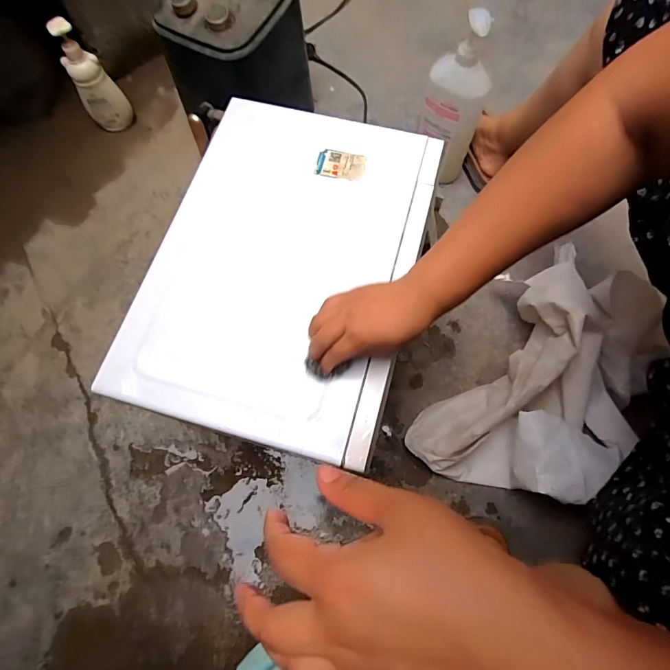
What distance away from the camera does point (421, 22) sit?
99.9cm

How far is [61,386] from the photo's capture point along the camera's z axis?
0.719 meters

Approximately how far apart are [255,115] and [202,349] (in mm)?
352

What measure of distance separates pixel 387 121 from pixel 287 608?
983 mm

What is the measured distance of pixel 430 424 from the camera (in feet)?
2.137

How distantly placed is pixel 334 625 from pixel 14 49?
1.160m

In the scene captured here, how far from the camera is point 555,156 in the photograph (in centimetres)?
28.7

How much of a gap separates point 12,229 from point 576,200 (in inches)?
46.17

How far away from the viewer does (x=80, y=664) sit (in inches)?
22.79

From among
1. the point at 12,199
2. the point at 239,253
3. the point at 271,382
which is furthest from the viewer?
the point at 12,199

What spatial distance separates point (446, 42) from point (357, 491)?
3.814ft

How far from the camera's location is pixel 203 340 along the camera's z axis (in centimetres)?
45.6

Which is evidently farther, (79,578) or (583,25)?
(583,25)

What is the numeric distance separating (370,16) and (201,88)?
476 millimetres

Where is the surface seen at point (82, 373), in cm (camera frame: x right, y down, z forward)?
(-46.2, 7.1, 72.7)

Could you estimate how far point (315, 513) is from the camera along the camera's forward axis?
0.652 m

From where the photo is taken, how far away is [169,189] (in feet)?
2.861

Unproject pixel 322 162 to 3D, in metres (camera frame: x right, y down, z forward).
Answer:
(-0.016, -0.231, 0.532)

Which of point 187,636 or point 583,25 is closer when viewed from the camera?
point 187,636

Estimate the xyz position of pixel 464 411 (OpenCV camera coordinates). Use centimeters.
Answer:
(20.9, 12.4, 64.2)

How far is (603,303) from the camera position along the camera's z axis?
2.029 ft

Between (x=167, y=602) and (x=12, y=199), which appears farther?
(x=12, y=199)

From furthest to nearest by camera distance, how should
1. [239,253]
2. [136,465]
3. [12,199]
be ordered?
1. [12,199]
2. [136,465]
3. [239,253]
